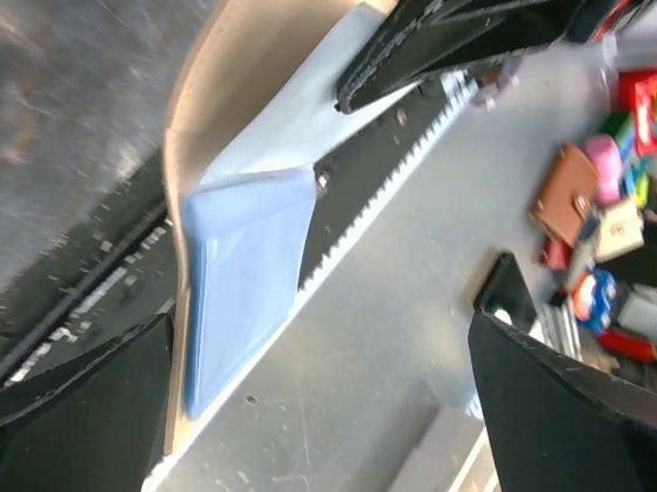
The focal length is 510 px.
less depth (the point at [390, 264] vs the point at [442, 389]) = point at [390, 264]
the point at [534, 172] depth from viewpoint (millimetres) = 612
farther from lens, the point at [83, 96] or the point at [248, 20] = point at [83, 96]
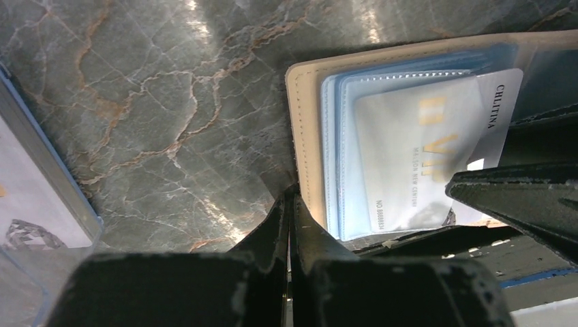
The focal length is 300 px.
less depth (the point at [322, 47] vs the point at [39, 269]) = point at [322, 47]
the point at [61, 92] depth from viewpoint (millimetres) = 106
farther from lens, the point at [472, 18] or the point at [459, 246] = point at [459, 246]
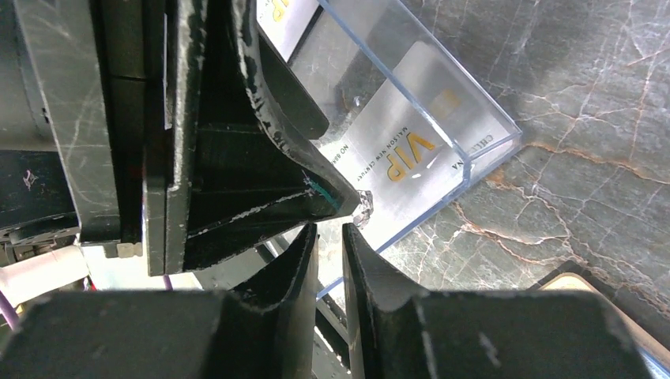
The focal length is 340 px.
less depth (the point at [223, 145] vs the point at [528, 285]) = point at [223, 145]
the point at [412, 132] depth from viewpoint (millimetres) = 160
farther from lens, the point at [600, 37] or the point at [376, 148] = point at [376, 148]
